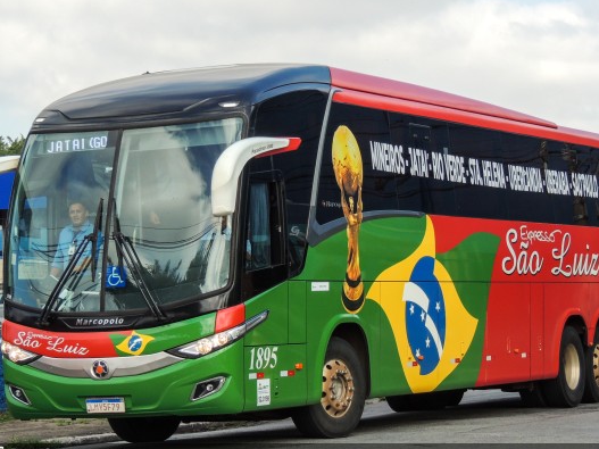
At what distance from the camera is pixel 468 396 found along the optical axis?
974 inches

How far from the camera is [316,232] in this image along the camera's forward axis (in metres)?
14.7

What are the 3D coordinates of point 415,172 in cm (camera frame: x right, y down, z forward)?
(134, -61, 1681)

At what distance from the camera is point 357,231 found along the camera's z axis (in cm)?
1546

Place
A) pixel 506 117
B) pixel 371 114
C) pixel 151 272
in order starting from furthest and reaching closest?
pixel 506 117 → pixel 371 114 → pixel 151 272

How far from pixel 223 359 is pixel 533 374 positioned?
289 inches

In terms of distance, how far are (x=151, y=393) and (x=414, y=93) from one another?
19.0ft

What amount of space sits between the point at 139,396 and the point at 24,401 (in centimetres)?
132

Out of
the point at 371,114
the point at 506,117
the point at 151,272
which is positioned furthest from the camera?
the point at 506,117

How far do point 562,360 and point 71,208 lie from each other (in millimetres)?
8918

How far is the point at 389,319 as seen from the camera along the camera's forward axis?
1604cm

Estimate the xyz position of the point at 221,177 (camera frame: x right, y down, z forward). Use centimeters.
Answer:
(-68, -40, 1259)

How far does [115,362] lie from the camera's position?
1334cm

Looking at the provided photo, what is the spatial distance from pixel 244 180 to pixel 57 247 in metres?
1.92

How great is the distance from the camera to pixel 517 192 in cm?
1942

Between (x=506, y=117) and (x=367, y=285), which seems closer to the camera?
(x=367, y=285)

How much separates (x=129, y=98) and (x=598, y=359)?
9.90 m

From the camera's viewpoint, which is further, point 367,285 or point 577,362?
point 577,362

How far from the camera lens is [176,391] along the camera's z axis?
1323 cm

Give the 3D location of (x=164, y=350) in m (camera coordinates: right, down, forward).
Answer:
(-1.23, 1.15, 13.24)

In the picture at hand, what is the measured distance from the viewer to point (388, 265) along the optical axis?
52.6 ft

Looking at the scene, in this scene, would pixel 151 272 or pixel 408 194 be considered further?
pixel 408 194

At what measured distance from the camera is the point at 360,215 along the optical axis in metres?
15.6
